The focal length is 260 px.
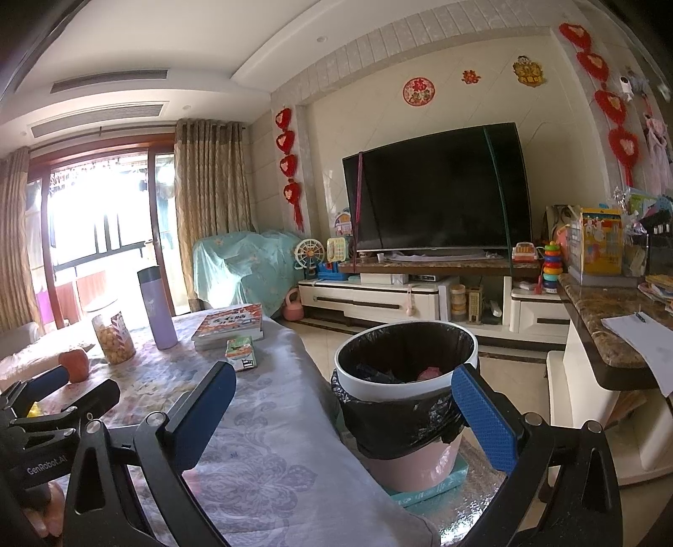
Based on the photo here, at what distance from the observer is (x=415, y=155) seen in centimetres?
137.3

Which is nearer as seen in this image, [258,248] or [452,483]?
[452,483]

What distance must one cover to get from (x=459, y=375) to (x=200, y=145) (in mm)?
2856

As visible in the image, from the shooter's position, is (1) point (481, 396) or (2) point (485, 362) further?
(2) point (485, 362)

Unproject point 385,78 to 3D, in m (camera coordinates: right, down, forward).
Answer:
(0.326, -1.585, 1.457)

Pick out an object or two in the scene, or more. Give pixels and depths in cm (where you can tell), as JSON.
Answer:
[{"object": "bin", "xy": [404, 379]}, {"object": "green carton", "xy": [241, 354], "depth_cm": 37.8}, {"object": "dark television", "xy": [438, 189], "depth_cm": 135.7}]

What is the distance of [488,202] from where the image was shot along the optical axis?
1191 mm

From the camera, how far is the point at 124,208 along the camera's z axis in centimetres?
213.4

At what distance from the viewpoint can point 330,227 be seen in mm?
2150

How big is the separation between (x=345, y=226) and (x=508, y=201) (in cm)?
120.8

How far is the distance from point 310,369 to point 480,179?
134.3cm

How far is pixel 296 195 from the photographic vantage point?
2137 millimetres

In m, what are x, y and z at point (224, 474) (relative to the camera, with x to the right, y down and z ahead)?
(-0.108, 0.171, 0.178)

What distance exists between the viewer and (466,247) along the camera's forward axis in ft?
4.417

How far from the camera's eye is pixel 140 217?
2.331 m

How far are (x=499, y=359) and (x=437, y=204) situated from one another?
915 mm

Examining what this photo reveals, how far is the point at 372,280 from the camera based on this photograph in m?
1.617

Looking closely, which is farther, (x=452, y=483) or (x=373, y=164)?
(x=373, y=164)
